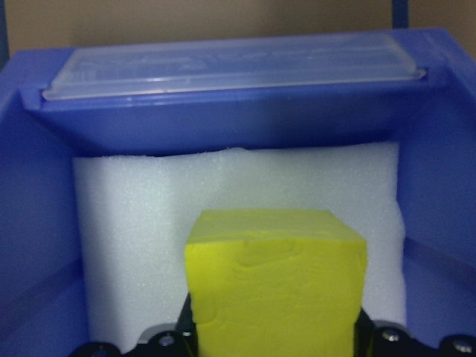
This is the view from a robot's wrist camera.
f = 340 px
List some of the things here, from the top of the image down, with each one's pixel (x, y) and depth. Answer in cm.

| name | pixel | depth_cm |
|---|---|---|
| blue plastic bin | [271, 93] | 14.4 |
| white foam sheet | [137, 214] | 18.0 |

